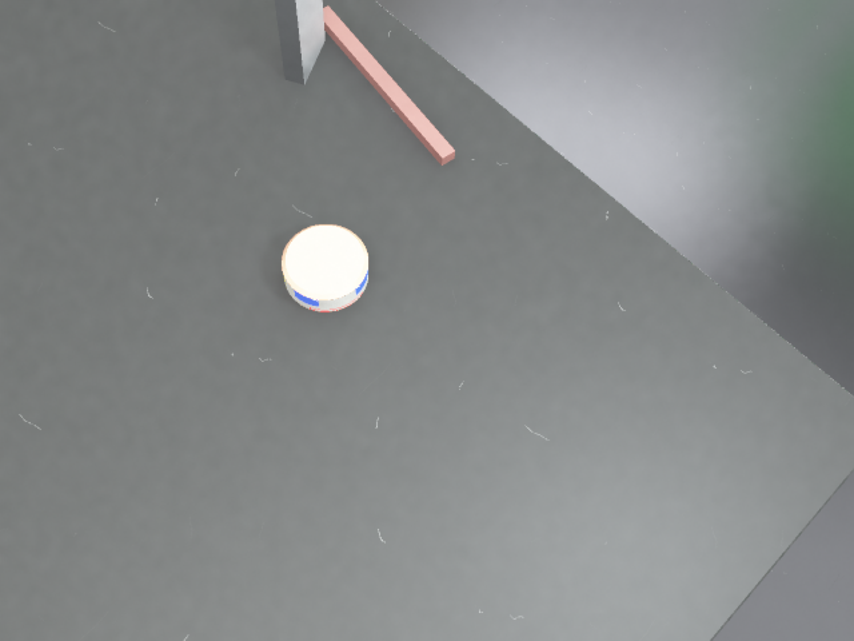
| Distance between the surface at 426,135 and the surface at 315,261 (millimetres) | 202 mm |
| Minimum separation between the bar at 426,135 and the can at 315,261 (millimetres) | 139 mm |
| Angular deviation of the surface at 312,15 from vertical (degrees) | 0 degrees |
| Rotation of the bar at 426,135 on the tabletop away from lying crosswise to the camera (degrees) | 54 degrees |
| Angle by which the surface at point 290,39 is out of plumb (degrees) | 0 degrees |
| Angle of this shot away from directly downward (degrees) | 25 degrees |
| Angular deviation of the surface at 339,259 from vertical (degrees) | 90 degrees |
